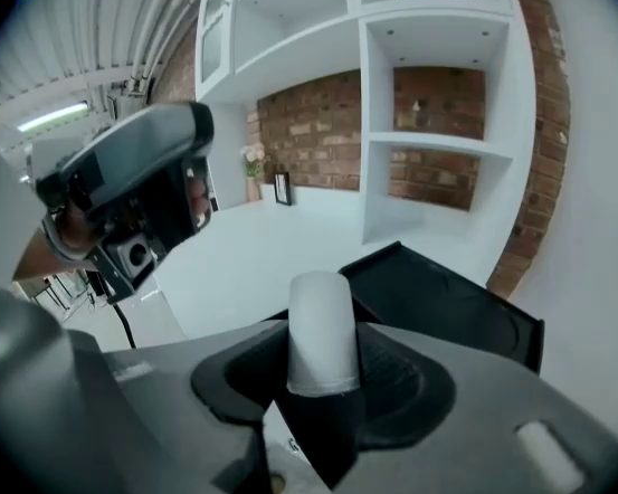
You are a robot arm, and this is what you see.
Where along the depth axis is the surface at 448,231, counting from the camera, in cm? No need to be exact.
It's roughly 42 centimetres from the lens.

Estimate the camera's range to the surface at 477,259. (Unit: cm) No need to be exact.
Its depth is about 29 centimetres.

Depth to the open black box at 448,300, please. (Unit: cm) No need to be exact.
Its depth is about 16 centimetres.

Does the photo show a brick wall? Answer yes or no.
yes

